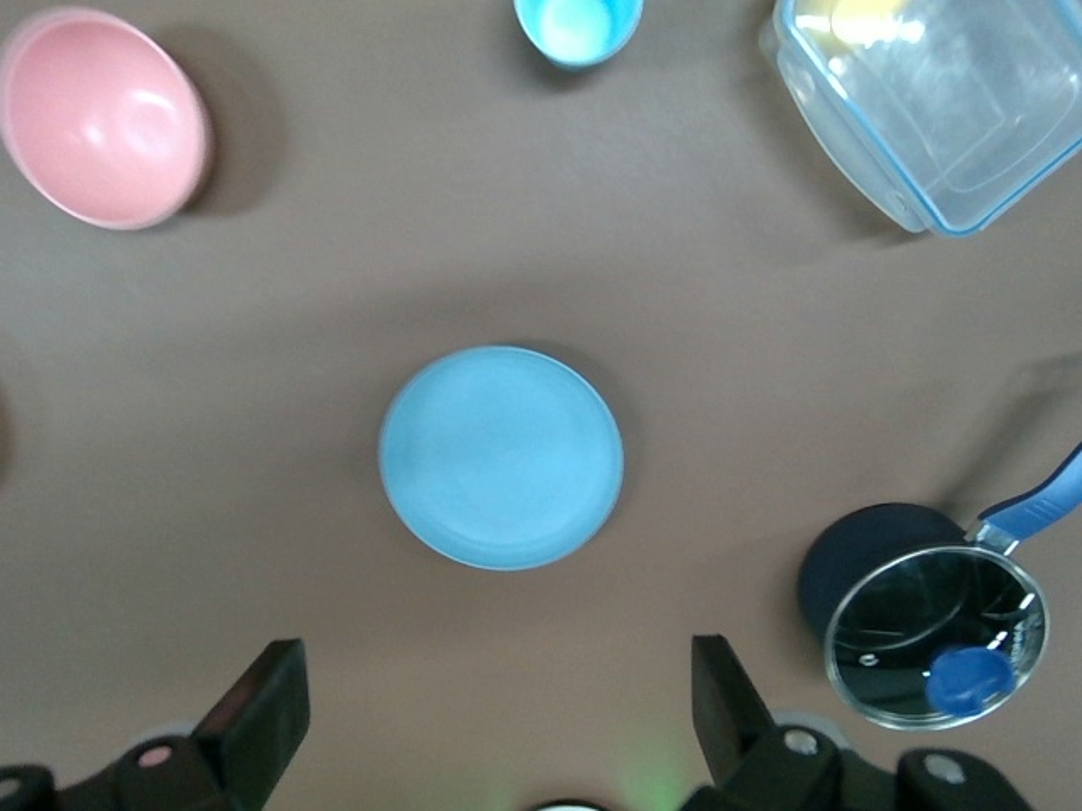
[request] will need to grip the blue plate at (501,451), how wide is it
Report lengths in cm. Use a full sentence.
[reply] The blue plate at (501,451) is approximately 20 centimeters in width.
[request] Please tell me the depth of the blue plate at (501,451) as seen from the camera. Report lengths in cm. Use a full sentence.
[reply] Measured from the camera, the blue plate at (501,451) is 56 centimeters away.
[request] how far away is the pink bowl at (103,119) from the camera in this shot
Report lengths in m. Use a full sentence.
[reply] The camera sees the pink bowl at (103,119) at a depth of 0.48 meters.
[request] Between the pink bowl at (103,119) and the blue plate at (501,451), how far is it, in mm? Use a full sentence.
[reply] distance from the blue plate at (501,451) to the pink bowl at (103,119) is roughly 393 millimeters
